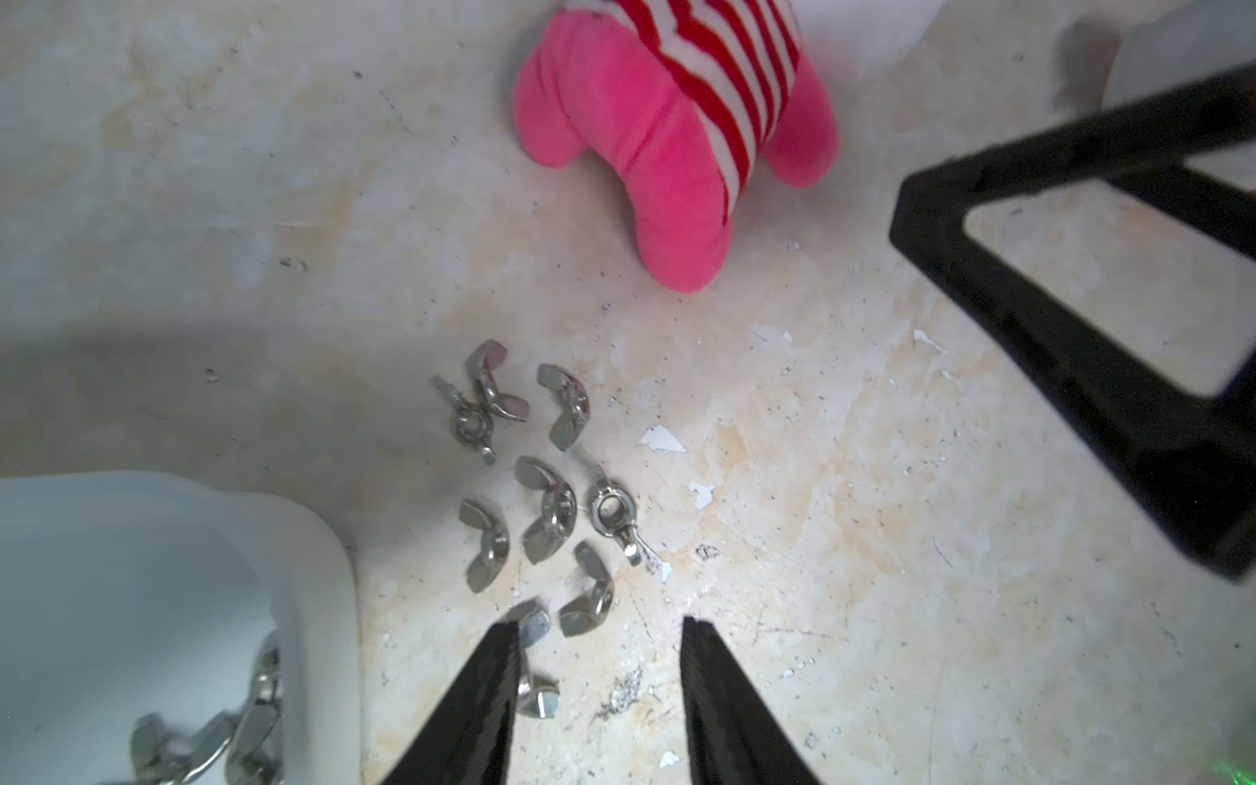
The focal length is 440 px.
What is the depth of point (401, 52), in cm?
20.5
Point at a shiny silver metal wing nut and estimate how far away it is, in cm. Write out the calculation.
Position in the image: (551, 377)
Edge pixels: (557, 366), (574, 442)
Size in pixels = sqrt((574 - 557)^2 + (442 - 366)^2) = 78 px
Real size: about 3.1 cm
Depth = focal length * real size / size in pixels = 440 * 3.1 / 78 = 17.5 cm
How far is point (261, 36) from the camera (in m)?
0.198
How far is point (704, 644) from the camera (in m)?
0.083
